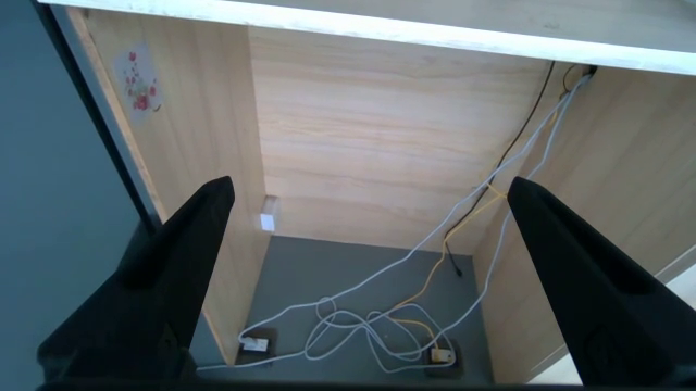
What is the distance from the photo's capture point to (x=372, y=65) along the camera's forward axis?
0.864 meters

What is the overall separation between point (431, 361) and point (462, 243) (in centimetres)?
41.0

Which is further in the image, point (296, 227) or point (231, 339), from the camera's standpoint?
point (296, 227)

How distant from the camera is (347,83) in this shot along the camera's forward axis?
0.899 metres

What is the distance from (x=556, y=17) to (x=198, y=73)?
0.517 meters

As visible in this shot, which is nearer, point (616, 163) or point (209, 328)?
point (616, 163)

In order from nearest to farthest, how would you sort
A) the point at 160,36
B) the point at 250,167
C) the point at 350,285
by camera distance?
the point at 160,36, the point at 250,167, the point at 350,285

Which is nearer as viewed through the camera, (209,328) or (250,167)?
(209,328)

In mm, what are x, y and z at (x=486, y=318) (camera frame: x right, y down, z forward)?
(441, 357, 1195)

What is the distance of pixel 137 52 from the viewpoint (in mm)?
447

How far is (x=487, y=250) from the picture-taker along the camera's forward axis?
1227mm

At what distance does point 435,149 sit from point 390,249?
45.5 cm

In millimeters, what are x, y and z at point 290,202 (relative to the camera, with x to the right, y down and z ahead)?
(-184, -11, 1222)

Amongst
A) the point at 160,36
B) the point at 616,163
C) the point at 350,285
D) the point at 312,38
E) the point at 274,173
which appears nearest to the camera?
the point at 160,36

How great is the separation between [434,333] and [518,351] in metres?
0.249

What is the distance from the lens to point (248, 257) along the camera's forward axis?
1.078 meters

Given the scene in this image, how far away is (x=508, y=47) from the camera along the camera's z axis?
1.051 feet

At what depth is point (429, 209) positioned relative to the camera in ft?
3.962

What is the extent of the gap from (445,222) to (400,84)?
531 millimetres

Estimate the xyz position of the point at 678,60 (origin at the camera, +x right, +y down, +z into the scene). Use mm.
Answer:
(276, -123, 319)

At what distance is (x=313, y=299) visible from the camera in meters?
1.218

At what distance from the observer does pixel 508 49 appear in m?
0.322

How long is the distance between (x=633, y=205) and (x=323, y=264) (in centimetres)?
88.3
